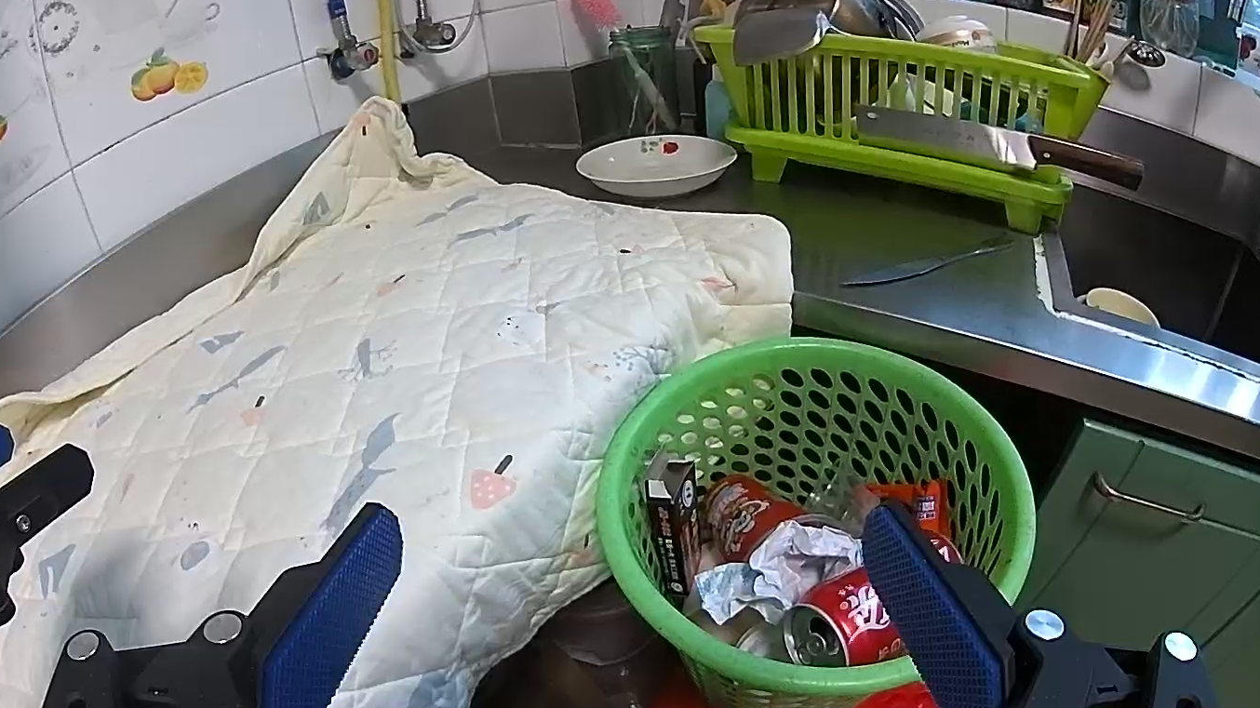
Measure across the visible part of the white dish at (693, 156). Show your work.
True size ≈ 17.6 cm
Opposite edges: (577, 166), (729, 166)
Size in pixels = 729 - 577 = 152 px
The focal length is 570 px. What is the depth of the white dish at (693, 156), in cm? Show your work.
Depth = focal length · true size / size in pixels = 570 · 17.6 / 152 = 66.0 cm
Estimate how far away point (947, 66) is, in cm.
43.2
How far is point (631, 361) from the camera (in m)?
0.371
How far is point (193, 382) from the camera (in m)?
0.399
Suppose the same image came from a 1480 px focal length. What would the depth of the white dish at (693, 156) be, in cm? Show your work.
Depth = focal length · true size / size in pixels = 1480 · 17.6 / 152 = 171.4 cm
